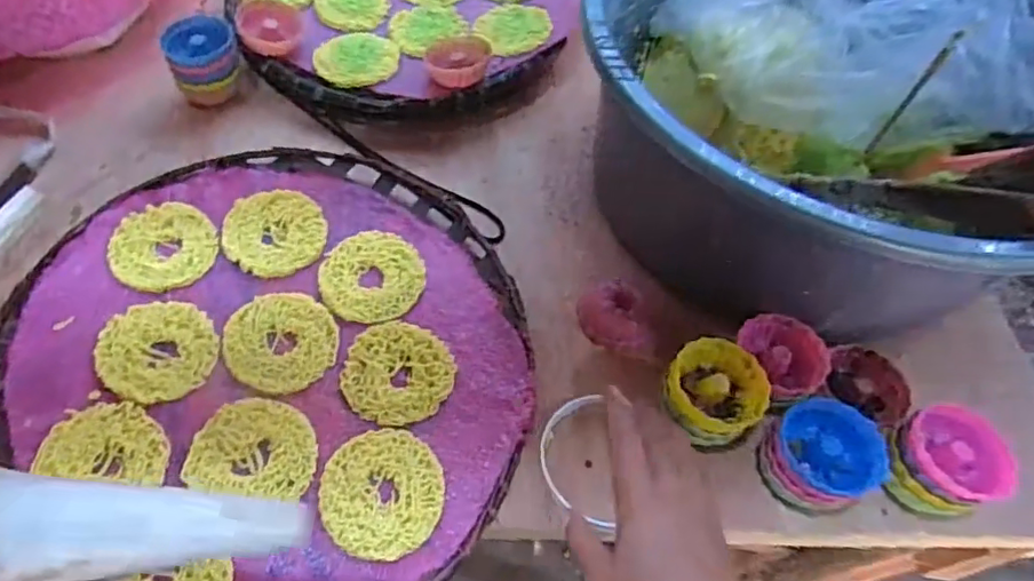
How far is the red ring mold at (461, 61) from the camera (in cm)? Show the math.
Endpoints: (423, 58), (491, 58)
Real size ~ 6.4 cm
Size in pixels = 491 - 423 = 68 px
Focal length ~ 650 px
Distance = focal length * real size / size in pixels = 650 * 6.4 / 68 = 61.2 cm
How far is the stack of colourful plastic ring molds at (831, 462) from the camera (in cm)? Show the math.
Endpoints: (756, 454), (889, 454)
Real size ~ 8.8 cm
Size in pixels = 889 - 756 = 133 px
Distance = focal length * real size / size in pixels = 650 * 8.8 / 133 = 43.0 cm
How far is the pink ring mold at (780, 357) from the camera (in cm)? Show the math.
Endpoints: (761, 314), (814, 394)
Real size ~ 7.0 cm
Size in pixels = sqrt((814 - 761)**2 + (394 - 314)**2) = 96 px
Distance = focal length * real size / size in pixels = 650 * 7.0 / 96 = 47.4 cm
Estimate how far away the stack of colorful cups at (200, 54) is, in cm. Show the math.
Endpoints: (200, 13), (200, 107)
Real size ~ 8.7 cm
Size in pixels = 107 - 13 = 94 px
Distance = focal length * real size / size in pixels = 650 * 8.7 / 94 = 60.2 cm
